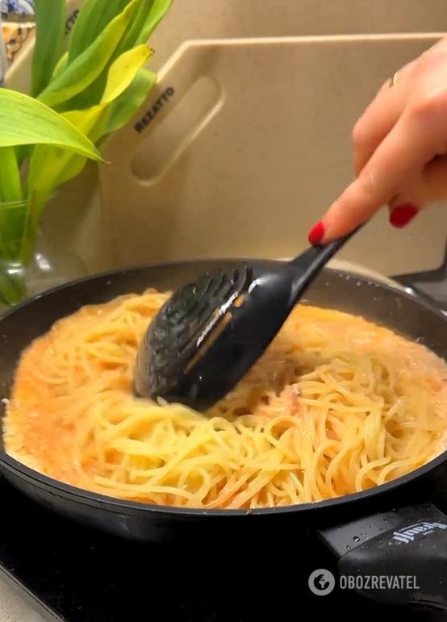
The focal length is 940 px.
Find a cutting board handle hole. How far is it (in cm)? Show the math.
Location: (176, 131)
Opposite edges: (136, 178), (215, 82)
Size in pixels = √((215 - 136)² + (178 - 82)²) = 124 px
Real size ≈ 9.7 cm
Distance from the camera = focal length × real size / size in pixels = 940 × 9.7 / 124 = 73.5 cm
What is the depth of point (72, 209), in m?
0.724
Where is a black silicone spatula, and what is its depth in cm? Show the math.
Location: (221, 328)
Opposite edges: (137, 394), (358, 228)
Size in pixels = √((358 - 137)² + (394 - 228)²) = 276 px
Real size ≈ 15.5 cm
Distance from the camera = focal length × real size / size in pixels = 940 × 15.5 / 276 = 52.8 cm
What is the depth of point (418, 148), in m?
0.474
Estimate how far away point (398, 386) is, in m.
0.554
